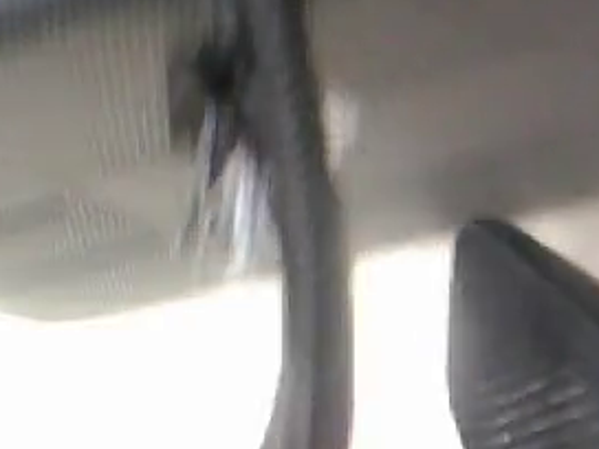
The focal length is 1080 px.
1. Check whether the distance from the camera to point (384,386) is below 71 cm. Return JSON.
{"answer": true}
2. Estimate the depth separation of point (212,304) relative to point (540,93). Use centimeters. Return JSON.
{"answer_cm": 11.1}
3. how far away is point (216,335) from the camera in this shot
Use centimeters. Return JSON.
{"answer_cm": 31.4}
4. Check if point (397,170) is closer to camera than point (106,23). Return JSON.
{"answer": false}
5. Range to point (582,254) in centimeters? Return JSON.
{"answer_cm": 27.6}
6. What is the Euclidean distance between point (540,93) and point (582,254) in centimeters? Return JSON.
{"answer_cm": 8.1}
